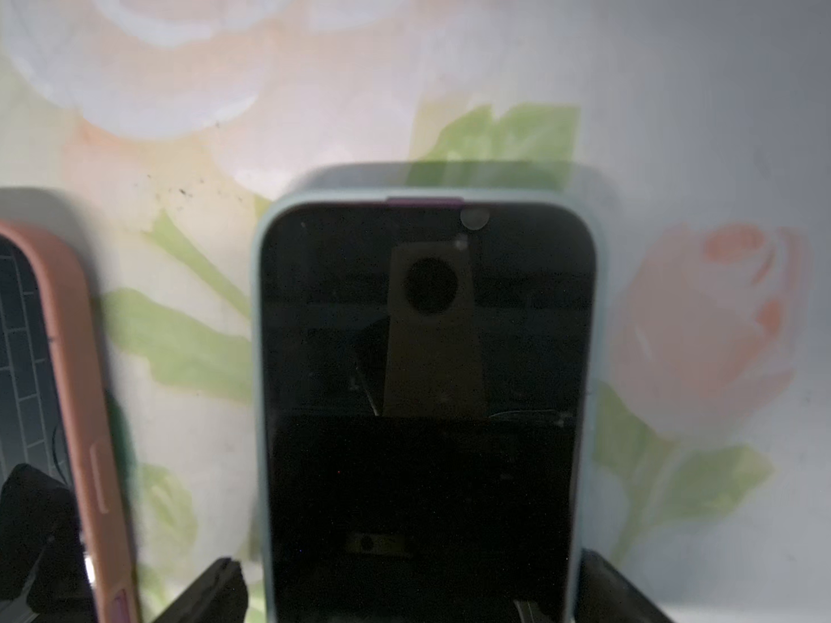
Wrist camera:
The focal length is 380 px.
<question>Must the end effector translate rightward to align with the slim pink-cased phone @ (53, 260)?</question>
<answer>no</answer>
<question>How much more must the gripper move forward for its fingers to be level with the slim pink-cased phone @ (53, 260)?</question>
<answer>~2.0 centimetres</answer>
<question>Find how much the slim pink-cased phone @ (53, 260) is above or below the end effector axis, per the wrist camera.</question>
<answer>up: 6.7 centimetres</answer>
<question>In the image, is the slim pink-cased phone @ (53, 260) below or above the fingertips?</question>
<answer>above</answer>
